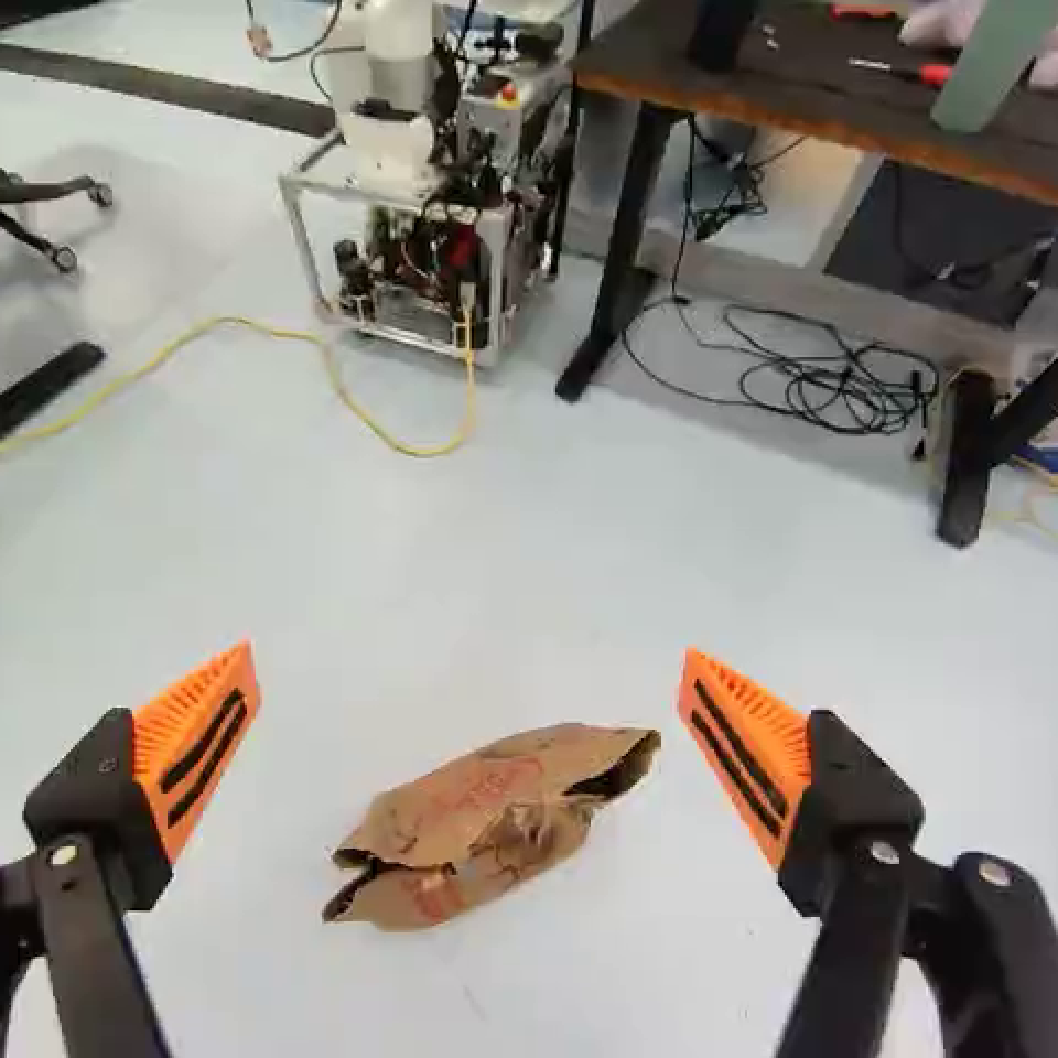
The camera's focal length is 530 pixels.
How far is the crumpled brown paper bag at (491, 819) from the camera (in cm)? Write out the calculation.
Real size ≈ 33.9 cm
Edge pixels: (363, 880), (661, 741)
Size in pixels = √((661 − 363)² + (880 − 741)²) = 329 px
Depth = focal length × real size ÷ size in pixels = 530 × 33.9 ÷ 329 = 54.6 cm
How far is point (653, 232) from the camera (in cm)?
141.7
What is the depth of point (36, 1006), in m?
0.680
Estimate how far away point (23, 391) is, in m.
1.227
